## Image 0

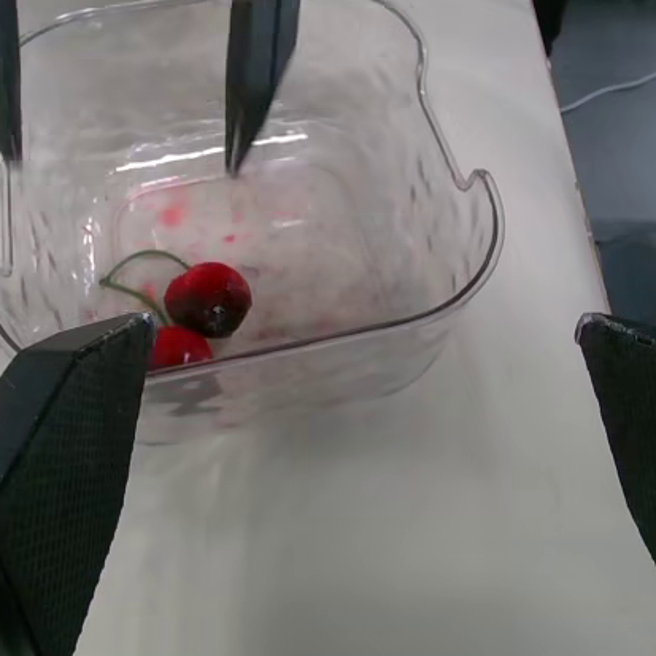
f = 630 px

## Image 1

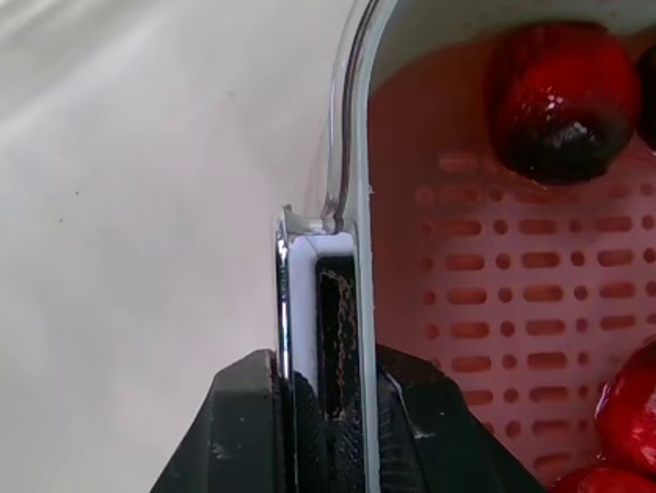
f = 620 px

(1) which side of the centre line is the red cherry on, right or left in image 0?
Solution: left
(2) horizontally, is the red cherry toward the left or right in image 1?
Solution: right
